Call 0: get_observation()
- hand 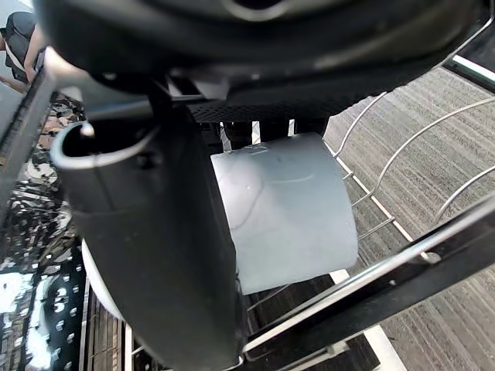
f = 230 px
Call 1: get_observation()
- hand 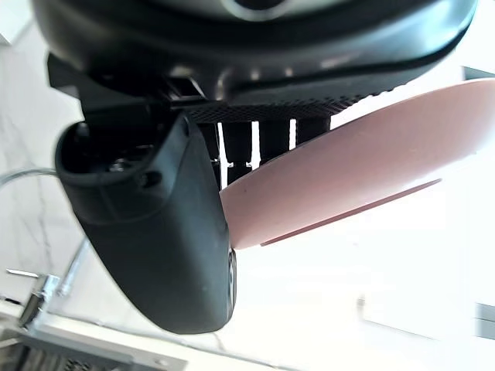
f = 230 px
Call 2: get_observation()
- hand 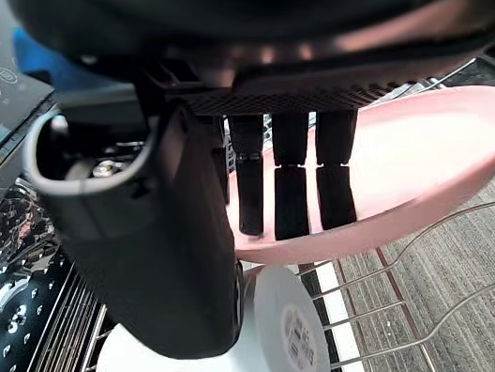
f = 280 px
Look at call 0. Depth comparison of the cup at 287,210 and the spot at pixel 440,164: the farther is the spot at pixel 440,164.
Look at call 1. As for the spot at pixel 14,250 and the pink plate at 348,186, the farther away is the spot at pixel 14,250.
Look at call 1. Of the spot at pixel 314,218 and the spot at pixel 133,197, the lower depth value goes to the spot at pixel 133,197.
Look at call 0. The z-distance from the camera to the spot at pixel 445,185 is 472 mm.
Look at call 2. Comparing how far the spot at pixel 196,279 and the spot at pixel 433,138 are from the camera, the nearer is the spot at pixel 196,279.
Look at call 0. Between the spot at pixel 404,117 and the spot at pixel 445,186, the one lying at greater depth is the spot at pixel 404,117.
